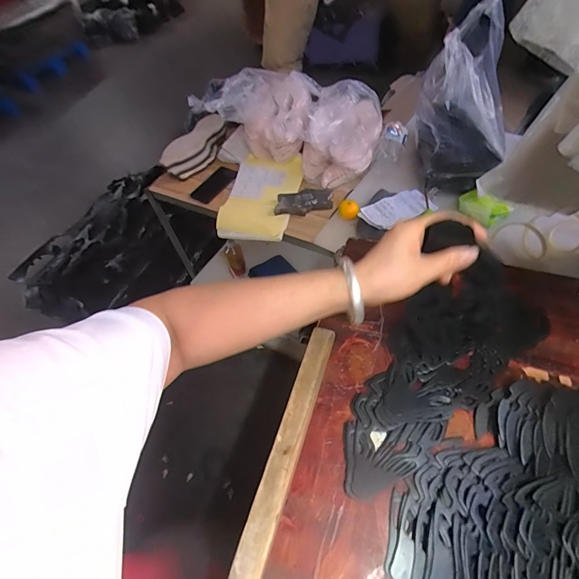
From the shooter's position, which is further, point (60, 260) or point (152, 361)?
point (60, 260)

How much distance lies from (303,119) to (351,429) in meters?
0.885

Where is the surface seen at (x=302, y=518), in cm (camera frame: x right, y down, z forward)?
(1.5, 26.8, 40.6)

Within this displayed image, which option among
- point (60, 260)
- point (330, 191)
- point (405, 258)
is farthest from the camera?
point (60, 260)

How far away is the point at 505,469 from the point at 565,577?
97 mm

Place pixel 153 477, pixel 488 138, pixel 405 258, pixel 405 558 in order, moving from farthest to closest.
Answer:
pixel 153 477 > pixel 488 138 > pixel 405 558 > pixel 405 258

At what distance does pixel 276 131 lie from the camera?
1.055m

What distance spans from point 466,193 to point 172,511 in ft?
4.355

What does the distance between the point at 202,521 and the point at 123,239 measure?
1.136 metres

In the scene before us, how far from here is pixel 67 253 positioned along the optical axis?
146.8 centimetres

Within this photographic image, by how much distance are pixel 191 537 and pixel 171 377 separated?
1041 mm

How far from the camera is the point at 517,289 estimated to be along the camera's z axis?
1.748ft

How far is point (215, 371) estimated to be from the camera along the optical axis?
4.467 ft

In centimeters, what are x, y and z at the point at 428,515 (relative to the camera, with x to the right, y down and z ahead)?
(15.5, 25.2, 38.8)

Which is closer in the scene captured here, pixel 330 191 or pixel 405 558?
pixel 405 558

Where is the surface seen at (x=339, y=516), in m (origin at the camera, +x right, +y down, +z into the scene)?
(0.057, 0.263, 0.403)

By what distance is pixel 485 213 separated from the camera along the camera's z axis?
84.6 centimetres

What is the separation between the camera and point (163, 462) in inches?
48.52

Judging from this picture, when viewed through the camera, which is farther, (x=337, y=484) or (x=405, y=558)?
(x=337, y=484)

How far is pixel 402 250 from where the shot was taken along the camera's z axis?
1.075 ft

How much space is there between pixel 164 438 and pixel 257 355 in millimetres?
447

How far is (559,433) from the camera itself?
40.4 centimetres

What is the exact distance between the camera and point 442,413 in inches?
17.58
